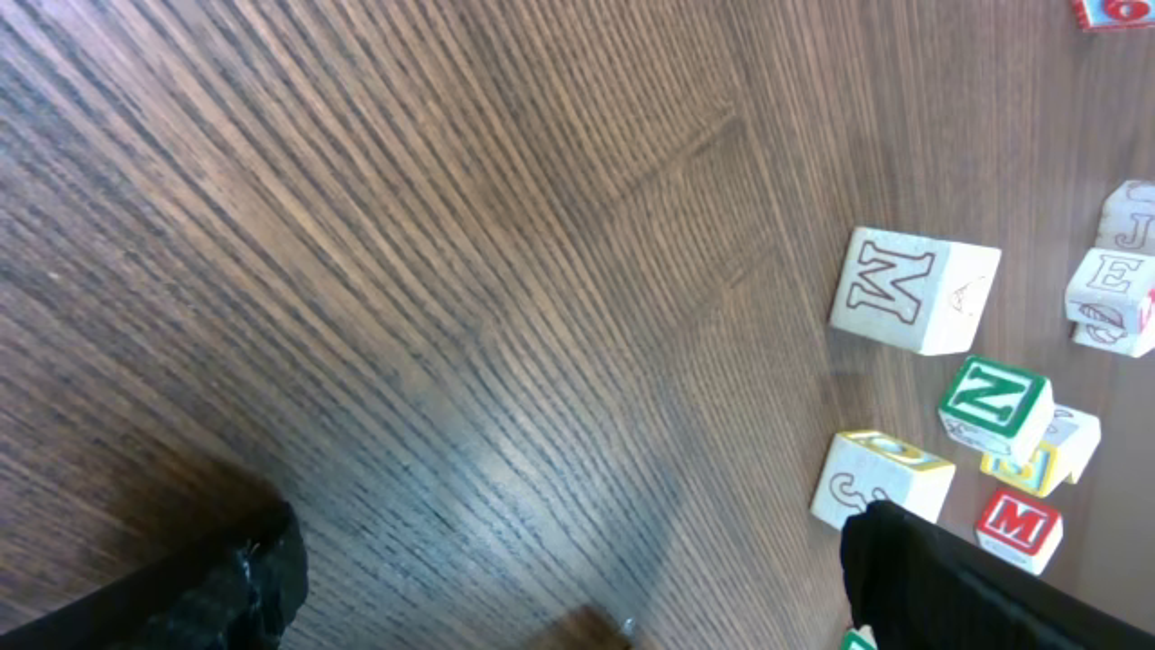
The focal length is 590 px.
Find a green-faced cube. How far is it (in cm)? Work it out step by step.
Position in the image: (997, 407)
Edges: (980, 450), (1013, 366)
Apparent span = √((1013 - 980)² + (450 - 366)²) = 90 px
Real span ≈ 3.8 cm
Distance = focal length × real span / apparent span = 590 × 3.8 / 90 = 24.9 cm
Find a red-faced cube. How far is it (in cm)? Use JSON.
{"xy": [1020, 524], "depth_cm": 32.1}
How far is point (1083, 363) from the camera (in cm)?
36.8
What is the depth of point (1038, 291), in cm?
28.0
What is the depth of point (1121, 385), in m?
0.436
